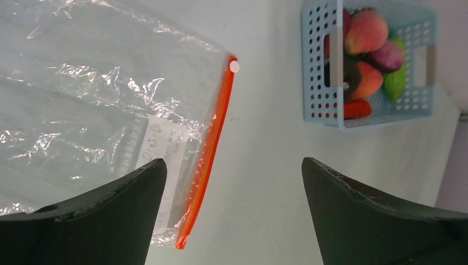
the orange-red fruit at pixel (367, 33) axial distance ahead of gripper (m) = 0.297
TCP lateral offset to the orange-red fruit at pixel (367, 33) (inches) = right by 8.7
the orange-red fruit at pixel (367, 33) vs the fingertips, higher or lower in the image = higher
